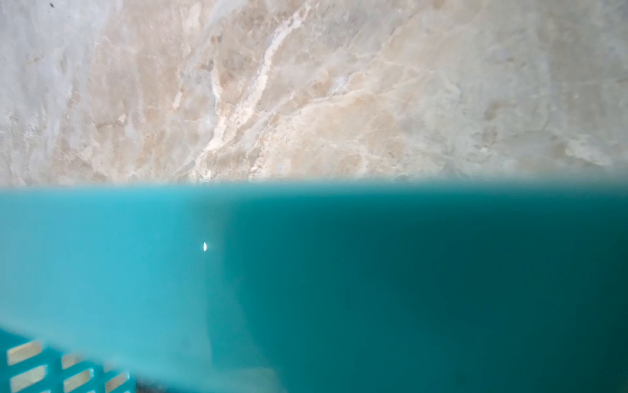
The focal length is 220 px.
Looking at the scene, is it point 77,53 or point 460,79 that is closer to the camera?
point 460,79

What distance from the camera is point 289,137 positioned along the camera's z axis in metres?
0.119

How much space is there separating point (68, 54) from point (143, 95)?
8.9 cm

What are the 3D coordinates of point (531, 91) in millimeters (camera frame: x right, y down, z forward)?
(87, -41, 85)

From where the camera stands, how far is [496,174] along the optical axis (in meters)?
0.091

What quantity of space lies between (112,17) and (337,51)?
0.557 ft

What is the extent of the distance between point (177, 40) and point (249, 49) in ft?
0.180

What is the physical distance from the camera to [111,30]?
0.158m

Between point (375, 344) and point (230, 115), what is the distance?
0.137 meters

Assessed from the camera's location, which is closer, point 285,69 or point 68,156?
point 285,69

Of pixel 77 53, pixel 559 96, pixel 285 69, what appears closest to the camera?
pixel 559 96

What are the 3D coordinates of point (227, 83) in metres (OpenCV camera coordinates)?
(-0.046, -0.067, 0.130)

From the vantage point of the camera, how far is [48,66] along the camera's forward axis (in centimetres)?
18.4

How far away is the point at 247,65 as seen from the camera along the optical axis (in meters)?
0.125

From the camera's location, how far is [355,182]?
10.9cm

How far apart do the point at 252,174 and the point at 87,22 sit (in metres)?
0.176

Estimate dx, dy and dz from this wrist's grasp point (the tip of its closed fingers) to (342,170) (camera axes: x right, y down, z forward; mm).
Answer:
(18, -67, 16)

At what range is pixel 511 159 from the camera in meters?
0.089

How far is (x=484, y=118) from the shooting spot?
9.0 centimetres

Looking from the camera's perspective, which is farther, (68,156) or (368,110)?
(68,156)

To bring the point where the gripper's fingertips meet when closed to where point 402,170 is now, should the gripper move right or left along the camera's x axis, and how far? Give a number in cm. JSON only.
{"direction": "right", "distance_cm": 4.4}

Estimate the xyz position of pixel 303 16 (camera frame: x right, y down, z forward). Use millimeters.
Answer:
(-1, -90, 112)

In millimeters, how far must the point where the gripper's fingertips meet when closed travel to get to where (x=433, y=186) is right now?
81

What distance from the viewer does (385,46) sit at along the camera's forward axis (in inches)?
3.95

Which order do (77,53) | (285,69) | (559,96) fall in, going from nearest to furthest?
1. (559,96)
2. (285,69)
3. (77,53)
